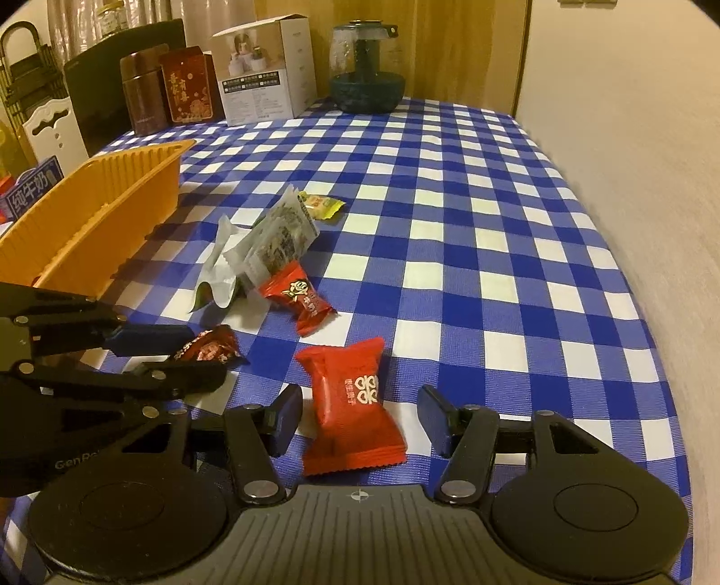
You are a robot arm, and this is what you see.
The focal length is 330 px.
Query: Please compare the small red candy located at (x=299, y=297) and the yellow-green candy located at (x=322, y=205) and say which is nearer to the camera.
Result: It looks like the small red candy is nearer.
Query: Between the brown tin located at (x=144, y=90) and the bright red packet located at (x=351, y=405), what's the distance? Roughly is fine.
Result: About 72 centimeters.
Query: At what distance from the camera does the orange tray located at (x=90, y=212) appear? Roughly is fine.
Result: Close to 33 centimeters.
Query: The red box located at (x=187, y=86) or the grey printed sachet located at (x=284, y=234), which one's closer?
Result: That's the grey printed sachet.
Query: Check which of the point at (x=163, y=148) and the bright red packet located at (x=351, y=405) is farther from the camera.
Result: Farther: the point at (x=163, y=148)
